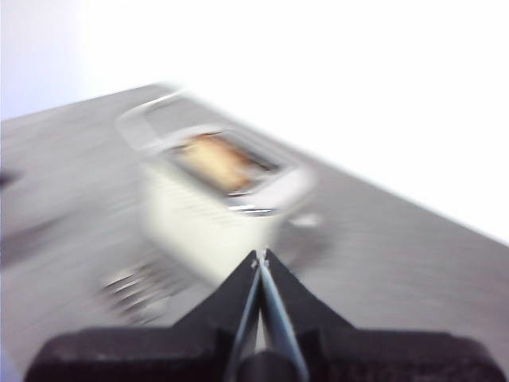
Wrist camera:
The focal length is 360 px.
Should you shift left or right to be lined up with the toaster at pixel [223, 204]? Left.
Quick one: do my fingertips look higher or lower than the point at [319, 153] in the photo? Lower.
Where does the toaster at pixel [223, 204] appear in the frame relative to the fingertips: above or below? Above.
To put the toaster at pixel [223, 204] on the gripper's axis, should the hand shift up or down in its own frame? Down.
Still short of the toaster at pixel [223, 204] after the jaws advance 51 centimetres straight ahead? No.
